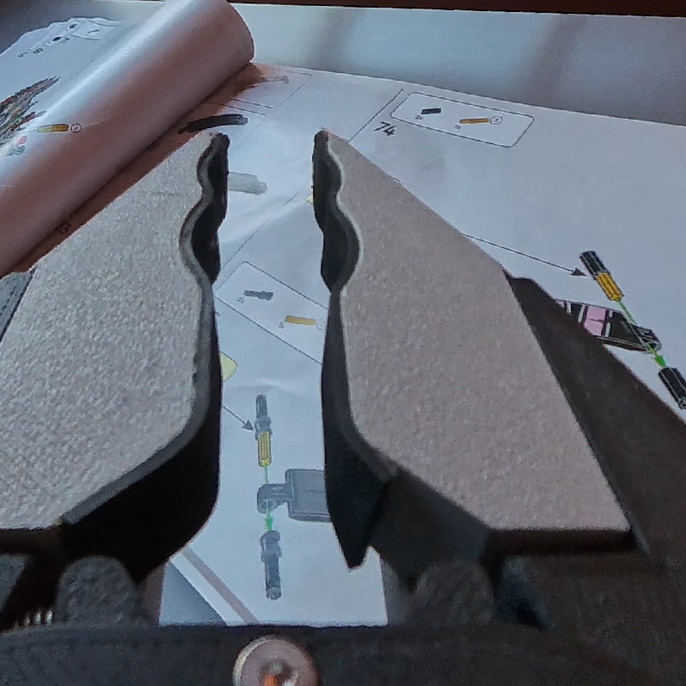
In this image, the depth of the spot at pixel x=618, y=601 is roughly 6.7cm.
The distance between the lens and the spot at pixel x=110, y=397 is 7.7cm.
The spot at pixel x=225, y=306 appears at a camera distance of 23.8cm.
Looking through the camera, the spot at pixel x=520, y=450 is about 7.7cm away.
